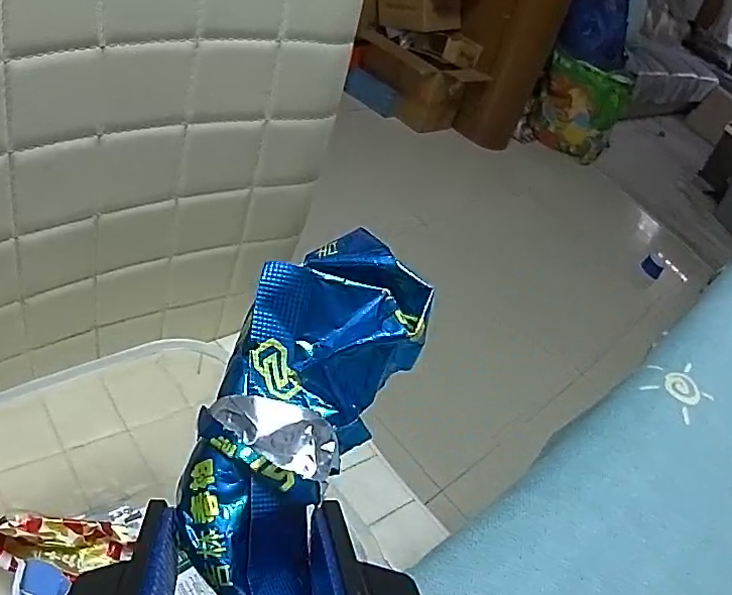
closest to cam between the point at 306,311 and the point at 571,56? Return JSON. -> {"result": "point at 306,311"}
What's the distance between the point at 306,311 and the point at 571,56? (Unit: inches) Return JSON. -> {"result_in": 98.4}
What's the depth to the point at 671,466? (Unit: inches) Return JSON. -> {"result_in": 9.6}
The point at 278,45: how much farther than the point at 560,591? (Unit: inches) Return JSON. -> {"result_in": 8.9}
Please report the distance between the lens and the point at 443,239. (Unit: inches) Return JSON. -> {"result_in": 67.0}
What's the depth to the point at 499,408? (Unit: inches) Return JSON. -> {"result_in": 51.9}
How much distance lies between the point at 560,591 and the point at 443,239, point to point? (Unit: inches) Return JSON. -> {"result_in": 60.9}
